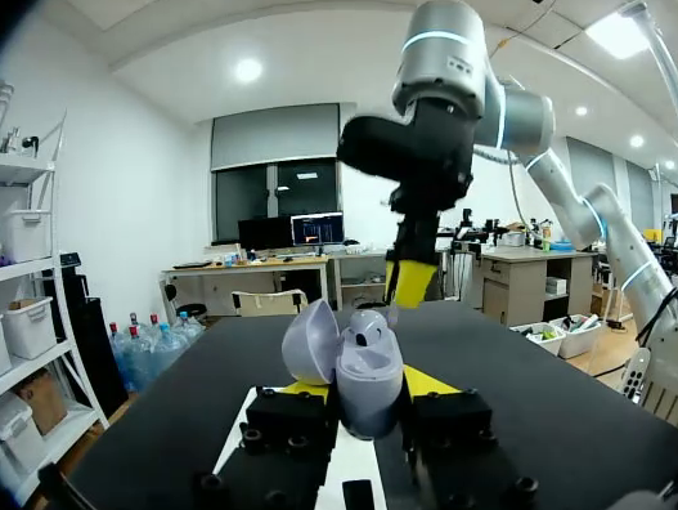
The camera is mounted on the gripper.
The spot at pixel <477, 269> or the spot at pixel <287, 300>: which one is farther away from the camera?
spot at pixel <477, 269>

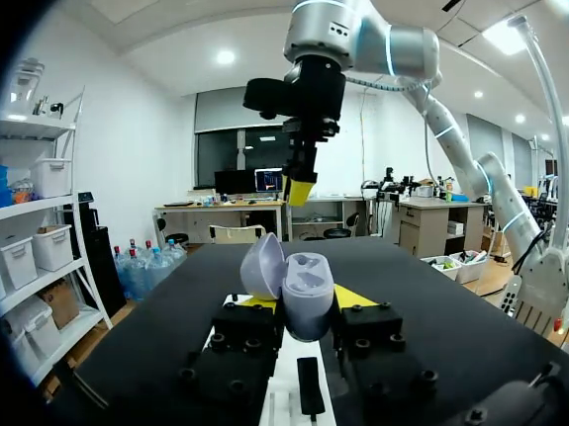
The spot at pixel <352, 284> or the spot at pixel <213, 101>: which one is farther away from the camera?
spot at pixel <213, 101>

